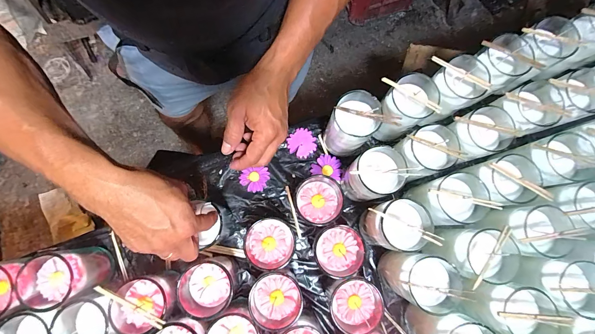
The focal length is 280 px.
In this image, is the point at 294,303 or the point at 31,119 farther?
the point at 294,303

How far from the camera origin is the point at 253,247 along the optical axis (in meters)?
0.398

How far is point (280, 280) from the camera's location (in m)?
0.389

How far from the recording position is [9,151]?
0.259 meters

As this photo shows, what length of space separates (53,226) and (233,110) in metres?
1.201

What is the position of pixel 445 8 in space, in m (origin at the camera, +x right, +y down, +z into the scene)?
(0.694, -0.743, 1.314)

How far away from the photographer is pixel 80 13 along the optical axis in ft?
3.414

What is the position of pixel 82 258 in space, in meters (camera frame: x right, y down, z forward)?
(-0.305, 0.130, 0.396)

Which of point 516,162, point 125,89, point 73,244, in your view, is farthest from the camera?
point 125,89

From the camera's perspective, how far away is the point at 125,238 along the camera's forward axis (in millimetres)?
306

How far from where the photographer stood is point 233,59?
0.474 m

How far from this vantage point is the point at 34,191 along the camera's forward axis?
3.856 ft

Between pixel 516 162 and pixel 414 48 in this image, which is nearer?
pixel 516 162

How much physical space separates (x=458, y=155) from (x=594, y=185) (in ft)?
0.664

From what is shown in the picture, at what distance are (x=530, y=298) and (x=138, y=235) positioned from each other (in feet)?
1.611

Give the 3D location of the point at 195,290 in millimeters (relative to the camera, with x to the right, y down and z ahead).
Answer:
(-144, 174, 394)

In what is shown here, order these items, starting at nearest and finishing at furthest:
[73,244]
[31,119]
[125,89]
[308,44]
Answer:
[31,119], [308,44], [73,244], [125,89]

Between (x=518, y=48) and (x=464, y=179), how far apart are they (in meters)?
0.216

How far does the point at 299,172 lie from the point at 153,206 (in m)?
0.255

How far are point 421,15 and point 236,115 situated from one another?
4.651ft

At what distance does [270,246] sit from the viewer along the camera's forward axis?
1.307 feet

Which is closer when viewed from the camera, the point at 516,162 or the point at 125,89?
the point at 516,162

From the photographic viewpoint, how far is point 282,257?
400 mm
